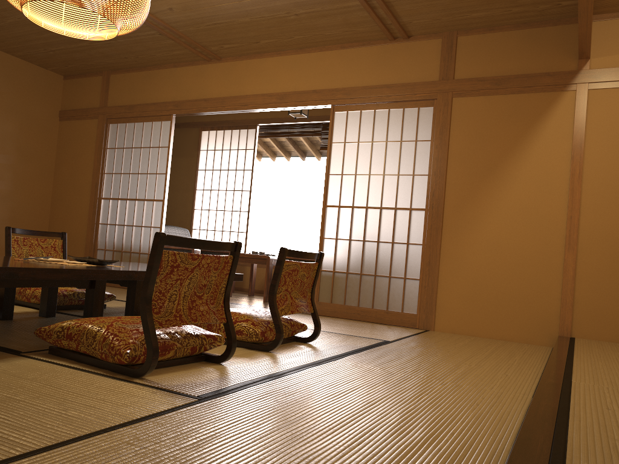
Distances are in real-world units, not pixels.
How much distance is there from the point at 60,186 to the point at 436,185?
15.1 ft

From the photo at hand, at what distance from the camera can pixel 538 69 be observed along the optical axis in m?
4.16

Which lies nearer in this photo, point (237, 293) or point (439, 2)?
point (439, 2)

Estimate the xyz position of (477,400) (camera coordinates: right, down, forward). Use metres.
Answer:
(0.66, 0.62, 2.09)

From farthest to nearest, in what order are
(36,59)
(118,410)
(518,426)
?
(36,59), (518,426), (118,410)

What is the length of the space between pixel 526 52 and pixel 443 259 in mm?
1752

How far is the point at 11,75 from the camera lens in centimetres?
605

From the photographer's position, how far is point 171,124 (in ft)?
19.1

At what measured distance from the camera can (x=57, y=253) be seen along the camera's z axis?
4.23 metres

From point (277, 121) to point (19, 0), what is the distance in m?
4.29

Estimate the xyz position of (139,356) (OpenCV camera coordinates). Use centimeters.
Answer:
(-65, 43, 204)

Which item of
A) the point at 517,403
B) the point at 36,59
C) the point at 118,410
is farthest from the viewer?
the point at 36,59

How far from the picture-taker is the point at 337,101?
4920 millimetres

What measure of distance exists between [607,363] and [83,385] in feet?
8.18

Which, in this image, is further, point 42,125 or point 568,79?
point 42,125

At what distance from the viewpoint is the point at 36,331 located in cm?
225

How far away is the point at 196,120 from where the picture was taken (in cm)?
780

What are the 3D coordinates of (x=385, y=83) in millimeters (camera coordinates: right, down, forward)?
(674, -1408, 4726)

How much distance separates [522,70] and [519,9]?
448mm

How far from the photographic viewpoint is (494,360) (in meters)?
3.12

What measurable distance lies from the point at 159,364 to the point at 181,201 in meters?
5.93

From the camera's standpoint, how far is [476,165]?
4326mm

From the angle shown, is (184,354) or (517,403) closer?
(517,403)
